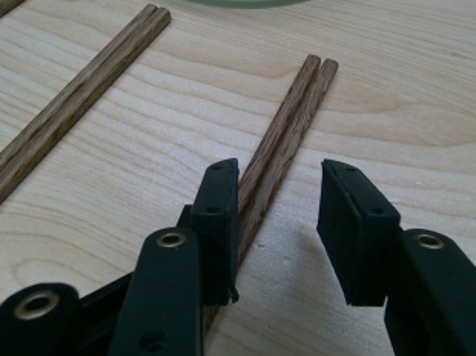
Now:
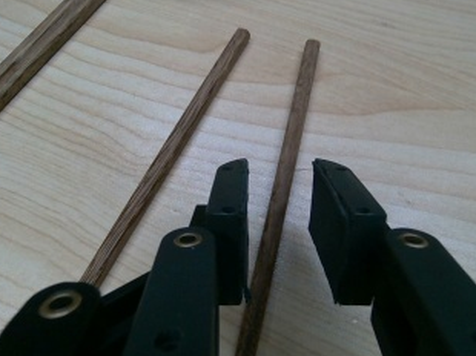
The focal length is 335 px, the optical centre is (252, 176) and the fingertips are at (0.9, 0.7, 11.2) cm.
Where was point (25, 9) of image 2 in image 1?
[87, 32]
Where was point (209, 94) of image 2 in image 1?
[287, 121]
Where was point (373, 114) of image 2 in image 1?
[458, 145]
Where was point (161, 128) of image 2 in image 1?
[237, 155]
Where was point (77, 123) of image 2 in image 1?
[146, 147]
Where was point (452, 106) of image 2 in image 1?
out of view
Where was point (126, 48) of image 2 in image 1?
[192, 71]
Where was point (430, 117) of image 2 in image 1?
out of view
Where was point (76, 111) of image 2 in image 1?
[144, 135]
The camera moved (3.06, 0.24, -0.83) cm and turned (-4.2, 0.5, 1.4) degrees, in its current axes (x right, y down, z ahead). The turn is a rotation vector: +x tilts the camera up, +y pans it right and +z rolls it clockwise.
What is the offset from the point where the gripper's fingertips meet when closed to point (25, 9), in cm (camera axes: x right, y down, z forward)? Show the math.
In image 1: (87, 32)
Lens distortion: small
Corrected for the turn = (87, 32) rotated by (4.2, -0.5, -1.4) degrees = (74, 6)
Parallax in x = 74 − 25 = 49 px
Pixels from centre = 74 − 252 = -178 px
Depth = (focal length × move right − pixels from centre × move ahead) / parallax = (335 × 3.06 − (-178) × (-0.83)) / 49 = (1025.1 − 147.74) / 49 = 877.36 / 49 = 17.9 cm
Right of the camera ≈ -12.3 cm
Down from the camera ≈ -8.9 cm
Offset = (right, down, depth) − fingertips = (-12.3, -8.9, 17.9) − (0.9, 0.7, 11.2) = (-13.2, -9.6, 6.7) cm
If I closed now, would that point be between the fingertips? no
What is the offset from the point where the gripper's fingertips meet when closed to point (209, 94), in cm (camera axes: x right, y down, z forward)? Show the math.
In image 1: (287, 121)
Lens distortion: small
Corrected for the turn = (287, 121) rotated by (4.2, -0.5, -1.4) degrees = (283, 95)
Parallax in x = 283 − 209 = 74 px
Pixels from centre = 283 − 252 = 31 px
Depth = (focal length × move right − pixels from centre × move ahead) / parallax = (335 × 3.06 − 31 × (-0.83)) / 74 = (1025.1 − (-25.73)) / 74 = 1050.83 / 74 = 14.2 cm
Right of the camera = (x − centre x) × depth / focal length = (209 − 252) × 14.2 / 335 = -1.8 cm
Down from the camera = (y − centre y) × depth / focal length = (94 − 176) × 14.2 / 335 = -3.5 cm
Offset = (right, down, depth) − fingertips = (-1.8, -3.5, 14.2) − (0.9, 0.7, 11.2) = (-2.7, -4.2, 3.0) cm
If I closed now, would that point be between the fingertips? no
